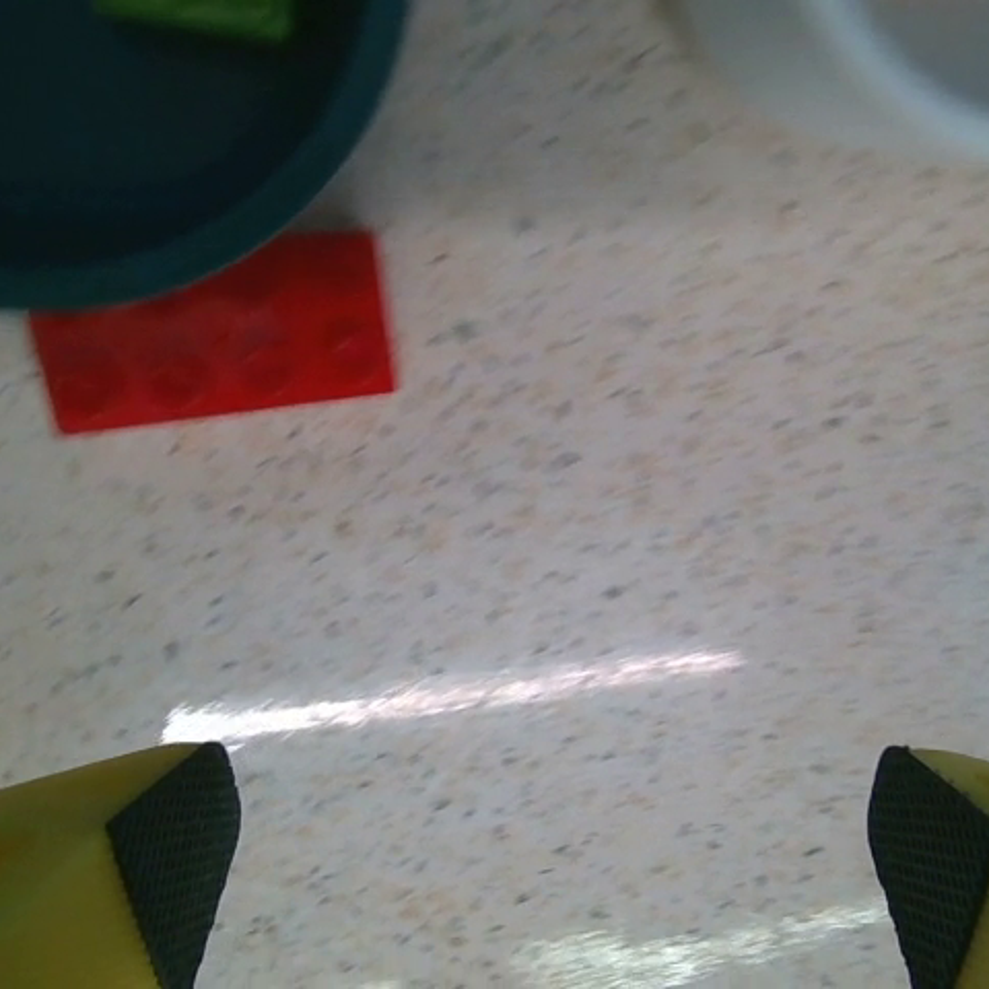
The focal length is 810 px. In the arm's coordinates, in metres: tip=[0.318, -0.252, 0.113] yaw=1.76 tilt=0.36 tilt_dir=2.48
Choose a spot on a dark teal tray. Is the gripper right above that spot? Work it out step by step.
Dark teal tray: at (89, 165)
Where the gripper would land: (438, 542)
Offset right in the image ≈ -0.063 m
Offset up in the image ≈ 0.080 m
Image right, in the arm's axes = (cos(yaw), sin(yaw)) = (cos(1.76), sin(1.76)) = (-0.188, 0.982)
Image up, in the arm's axes = (-sin(yaw), cos(yaw)) = (-0.982, -0.188)
Move = offset right · image right + offset up · image up = -0.063 · (-0.188, 0.982) + 0.080 · (-0.982, -0.188) = (-0.067, -0.077) m
Target = tip + move = (0.318, -0.252) + (-0.067, -0.077) = (0.251, -0.329) m
Distance to move = √((-0.067)² + (-0.077)²) = 0.102 m
Lined up (within 0.02 m)? 0.102 ≥ 0.02, so no
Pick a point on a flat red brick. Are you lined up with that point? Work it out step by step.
Flat red brick: at (213, 363)
Where the gripper would land: (438, 542)
Offset right in the image ≈ -0.043 m
Offset up in the image ≈ 0.044 m
Image right, in the arm's axes = (cos(yaw), sin(yaw)) = (cos(1.76), sin(1.76)) = (-0.188, 0.982)
Image up, in the arm's axes = (-sin(yaw), cos(yaw)) = (-0.982, -0.188)
Move = offset right · image right + offset up · image up = -0.043 · (-0.188, 0.982) + 0.044 · (-0.982, -0.188) = (-0.035, -0.050) m
Target = tip + move = (0.318, -0.252) + (-0.035, -0.050) = (0.283, -0.302) m
Distance to move = √((-0.035)² + (-0.050)²) = 0.061 m
Lined up (within 0.02 m)? 0.061 ≥ 0.02, so no
